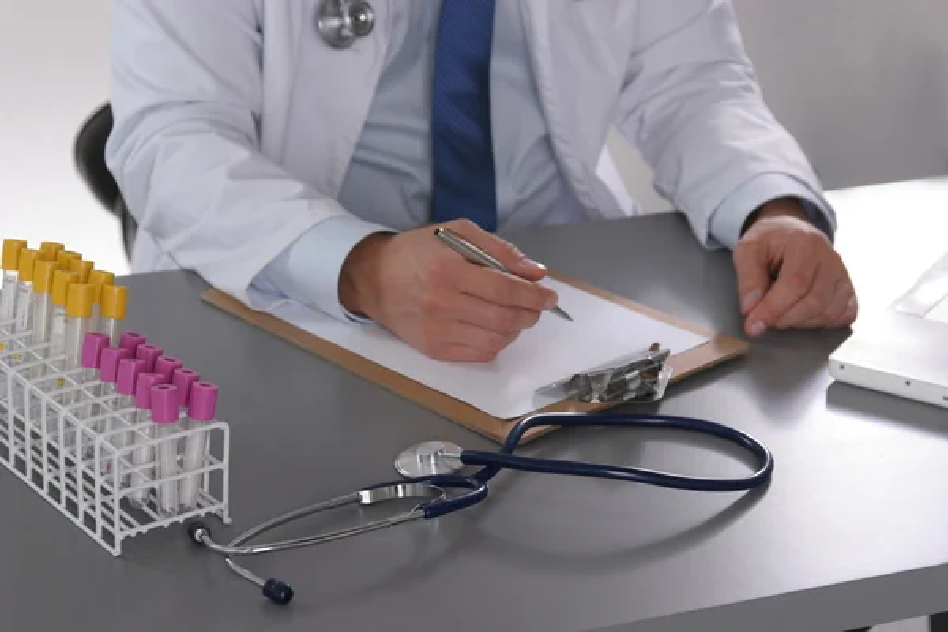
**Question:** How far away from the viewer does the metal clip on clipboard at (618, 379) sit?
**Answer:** 143.4 cm.

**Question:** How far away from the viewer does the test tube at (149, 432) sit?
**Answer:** 125.9 cm.

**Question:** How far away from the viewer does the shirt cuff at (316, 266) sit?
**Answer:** 157.3 cm.

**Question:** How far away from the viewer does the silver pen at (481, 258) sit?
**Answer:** 152.6 cm.

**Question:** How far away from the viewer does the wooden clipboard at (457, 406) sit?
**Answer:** 142.4 cm.

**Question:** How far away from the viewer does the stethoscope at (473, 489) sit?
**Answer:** 130.1 cm.

